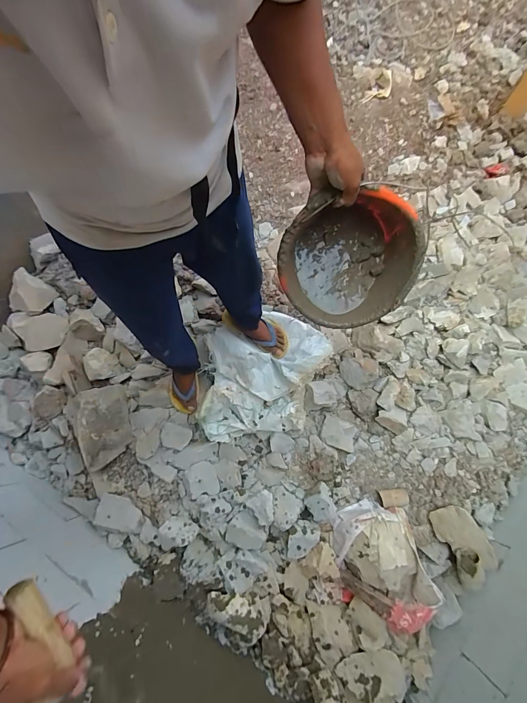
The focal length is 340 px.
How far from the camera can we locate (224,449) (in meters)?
1.260

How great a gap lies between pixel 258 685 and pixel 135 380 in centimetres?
105.0

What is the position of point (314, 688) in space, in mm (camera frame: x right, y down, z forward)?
(154, 1020, 1029)

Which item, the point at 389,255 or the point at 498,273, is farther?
the point at 498,273

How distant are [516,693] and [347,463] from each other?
2.249ft

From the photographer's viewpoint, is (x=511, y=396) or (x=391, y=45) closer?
(x=511, y=396)

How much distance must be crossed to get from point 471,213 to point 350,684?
182.7cm

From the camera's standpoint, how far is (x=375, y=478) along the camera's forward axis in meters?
1.277

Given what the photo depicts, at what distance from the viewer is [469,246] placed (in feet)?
4.803

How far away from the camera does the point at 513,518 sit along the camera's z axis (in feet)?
3.779

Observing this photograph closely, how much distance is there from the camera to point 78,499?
4.072 feet

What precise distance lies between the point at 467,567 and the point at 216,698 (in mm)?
812

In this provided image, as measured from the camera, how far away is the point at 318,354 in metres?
1.266

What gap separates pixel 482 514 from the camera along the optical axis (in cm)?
120.5

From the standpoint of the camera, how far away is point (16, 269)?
52.87 inches

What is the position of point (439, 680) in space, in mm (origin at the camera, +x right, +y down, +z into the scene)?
(526, 979, 1011)

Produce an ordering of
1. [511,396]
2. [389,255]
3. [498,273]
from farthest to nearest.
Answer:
[498,273] → [511,396] → [389,255]

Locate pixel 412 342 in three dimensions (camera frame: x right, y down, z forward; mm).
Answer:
(583, -36, 1329)

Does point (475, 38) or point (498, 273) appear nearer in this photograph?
point (498, 273)

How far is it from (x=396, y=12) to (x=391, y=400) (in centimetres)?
206.2

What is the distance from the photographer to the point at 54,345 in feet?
4.434

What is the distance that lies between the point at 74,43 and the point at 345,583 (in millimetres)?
1398

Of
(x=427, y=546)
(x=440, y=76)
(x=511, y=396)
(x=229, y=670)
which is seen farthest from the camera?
(x=440, y=76)
